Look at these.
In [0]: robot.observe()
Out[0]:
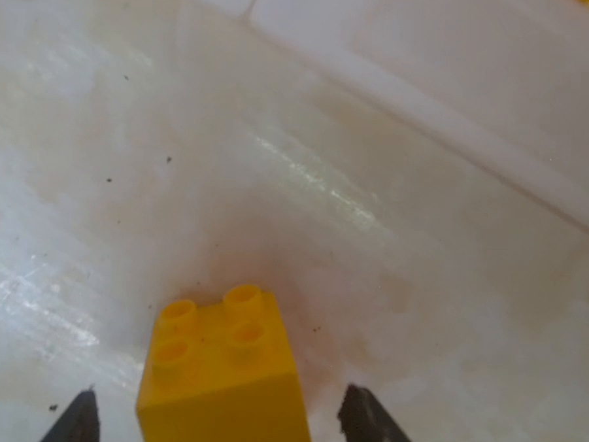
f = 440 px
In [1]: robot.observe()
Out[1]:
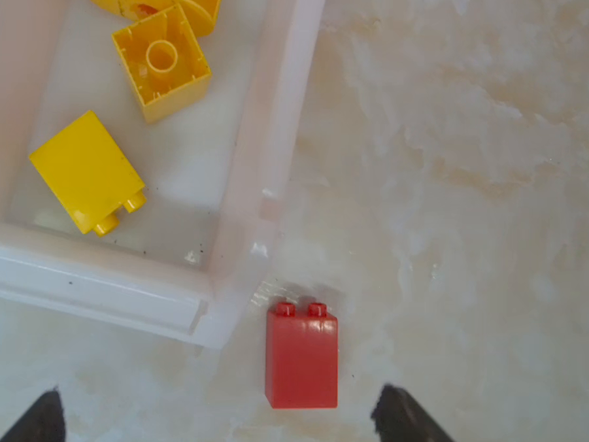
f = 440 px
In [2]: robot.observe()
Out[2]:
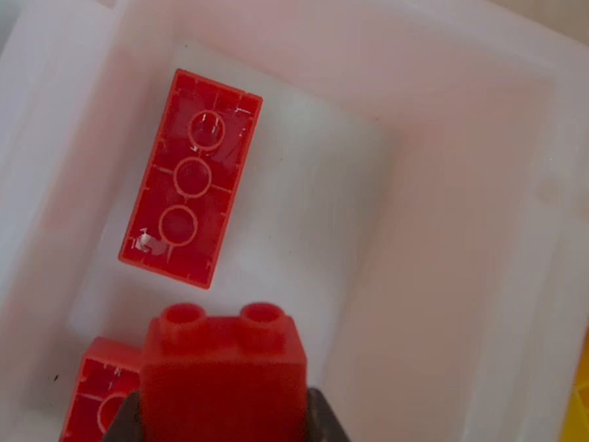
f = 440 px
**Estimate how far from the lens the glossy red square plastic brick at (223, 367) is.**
Approximately 0.082 m.

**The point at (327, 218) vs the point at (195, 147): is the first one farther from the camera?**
Yes.

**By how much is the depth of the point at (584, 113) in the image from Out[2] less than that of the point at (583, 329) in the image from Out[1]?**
0.165 m.

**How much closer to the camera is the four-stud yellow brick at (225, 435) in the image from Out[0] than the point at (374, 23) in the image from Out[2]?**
0.025 m.

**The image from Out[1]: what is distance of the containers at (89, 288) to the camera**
Approximately 0.165 m.

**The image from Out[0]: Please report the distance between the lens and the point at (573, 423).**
Approximately 0.146 m.

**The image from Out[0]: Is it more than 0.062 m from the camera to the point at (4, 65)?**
Yes.

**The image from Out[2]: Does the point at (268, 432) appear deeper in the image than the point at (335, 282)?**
No.

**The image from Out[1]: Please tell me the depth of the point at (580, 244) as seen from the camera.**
Approximately 0.280 m.

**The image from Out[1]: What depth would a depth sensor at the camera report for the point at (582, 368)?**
Approximately 0.279 m.

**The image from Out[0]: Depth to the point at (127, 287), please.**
Approximately 0.109 m.

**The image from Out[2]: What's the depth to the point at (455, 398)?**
Approximately 0.112 m.

